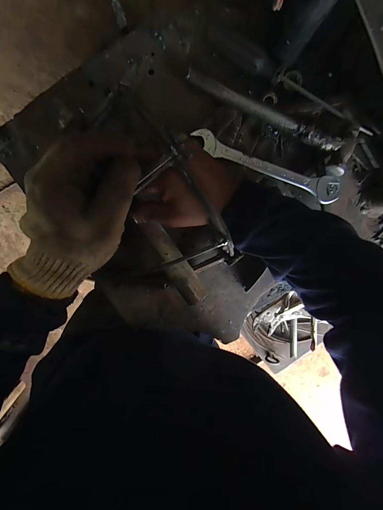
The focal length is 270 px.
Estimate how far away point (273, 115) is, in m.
0.333
